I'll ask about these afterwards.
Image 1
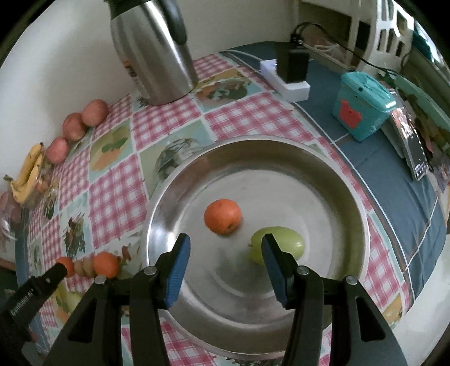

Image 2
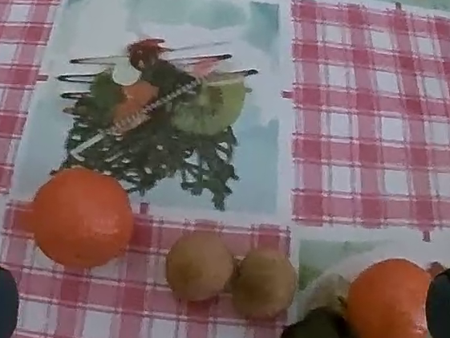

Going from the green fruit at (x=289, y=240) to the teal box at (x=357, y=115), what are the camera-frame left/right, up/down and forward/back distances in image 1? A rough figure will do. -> Right: 0.13 m / up: 0.15 m / forward: 0.03 m.
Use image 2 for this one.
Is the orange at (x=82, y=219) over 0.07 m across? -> No.
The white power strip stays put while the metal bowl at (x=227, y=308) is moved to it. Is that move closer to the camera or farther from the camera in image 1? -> Farther.
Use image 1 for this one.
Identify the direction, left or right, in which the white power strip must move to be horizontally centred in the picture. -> Left.
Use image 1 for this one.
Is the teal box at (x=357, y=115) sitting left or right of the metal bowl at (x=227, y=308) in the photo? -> Right.
